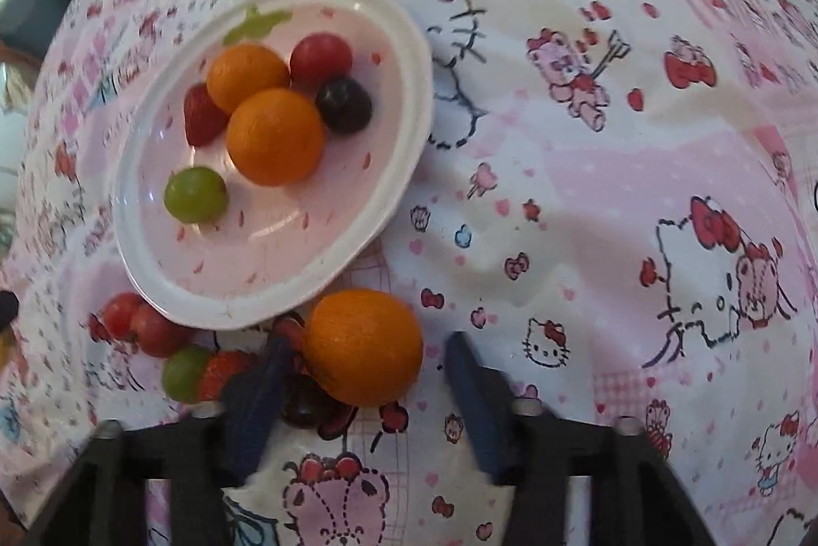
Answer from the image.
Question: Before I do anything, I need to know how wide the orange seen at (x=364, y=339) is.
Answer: Approx. 0.039 meters

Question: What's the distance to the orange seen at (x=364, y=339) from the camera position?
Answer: Approx. 0.106 meters

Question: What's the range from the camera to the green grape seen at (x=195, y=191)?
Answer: Approx. 0.160 meters

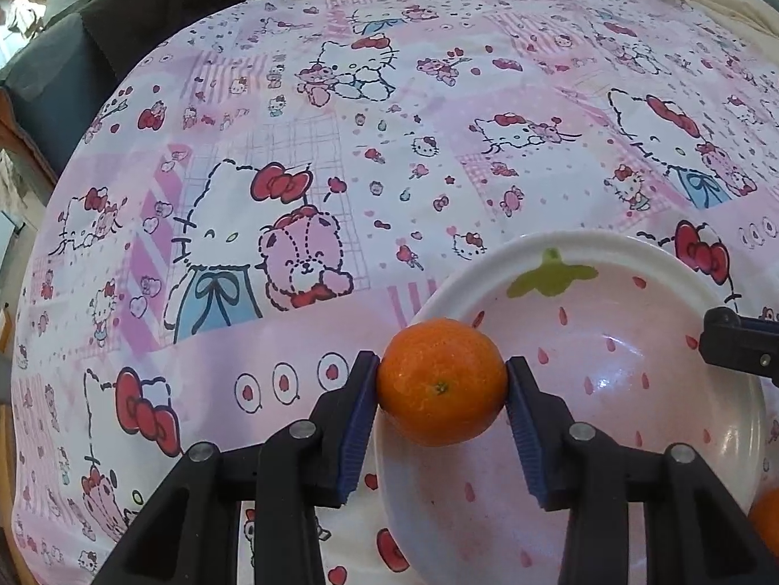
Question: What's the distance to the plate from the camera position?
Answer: Approx. 0.171 meters

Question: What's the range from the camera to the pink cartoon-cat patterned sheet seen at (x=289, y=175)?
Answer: Approx. 0.199 meters

